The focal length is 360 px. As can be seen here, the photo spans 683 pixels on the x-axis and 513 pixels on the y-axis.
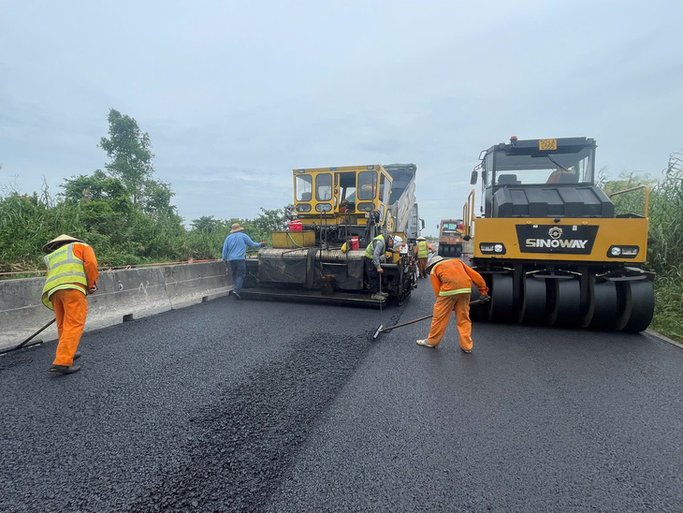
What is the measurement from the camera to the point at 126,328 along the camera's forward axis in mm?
4977

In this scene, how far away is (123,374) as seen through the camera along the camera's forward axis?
338 cm

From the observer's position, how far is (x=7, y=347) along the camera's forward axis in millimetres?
3938

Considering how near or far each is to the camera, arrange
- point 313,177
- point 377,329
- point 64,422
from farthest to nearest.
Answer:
point 313,177 → point 377,329 → point 64,422

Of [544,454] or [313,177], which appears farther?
[313,177]

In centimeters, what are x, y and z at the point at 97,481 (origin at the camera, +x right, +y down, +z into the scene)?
(-132, 122, 197)

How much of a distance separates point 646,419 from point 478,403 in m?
1.19

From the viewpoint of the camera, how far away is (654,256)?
24.1ft

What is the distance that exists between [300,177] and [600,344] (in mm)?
6199

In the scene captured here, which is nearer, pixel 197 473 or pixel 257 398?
pixel 197 473

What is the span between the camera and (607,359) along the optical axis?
4.00 m

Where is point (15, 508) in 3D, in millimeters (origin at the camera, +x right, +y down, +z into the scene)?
(-1589, 1228, 1772)

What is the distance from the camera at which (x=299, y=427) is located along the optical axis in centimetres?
253

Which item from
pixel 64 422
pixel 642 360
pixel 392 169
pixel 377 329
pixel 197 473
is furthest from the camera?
pixel 392 169

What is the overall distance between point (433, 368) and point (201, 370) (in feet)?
7.54

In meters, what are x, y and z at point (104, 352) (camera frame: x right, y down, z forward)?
(-2.59, 1.05, 3.97)

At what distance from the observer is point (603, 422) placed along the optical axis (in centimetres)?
265

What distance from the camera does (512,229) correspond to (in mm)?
5156

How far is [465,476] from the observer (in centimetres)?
205

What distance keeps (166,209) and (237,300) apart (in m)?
8.25

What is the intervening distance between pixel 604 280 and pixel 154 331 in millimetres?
6121

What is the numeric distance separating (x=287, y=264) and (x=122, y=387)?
4095 mm

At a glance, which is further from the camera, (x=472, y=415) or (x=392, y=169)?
(x=392, y=169)
